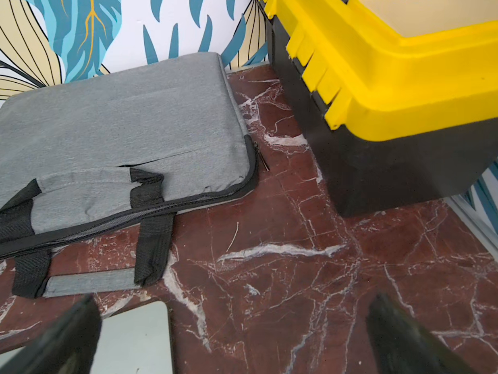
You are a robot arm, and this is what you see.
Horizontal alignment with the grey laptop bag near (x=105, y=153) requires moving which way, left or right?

left

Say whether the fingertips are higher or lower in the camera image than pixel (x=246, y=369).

higher

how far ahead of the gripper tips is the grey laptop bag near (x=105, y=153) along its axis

0.267 metres

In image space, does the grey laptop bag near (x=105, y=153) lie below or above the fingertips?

above

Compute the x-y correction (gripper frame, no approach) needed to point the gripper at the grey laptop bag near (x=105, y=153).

0.175 metres to the left and 0.079 metres down

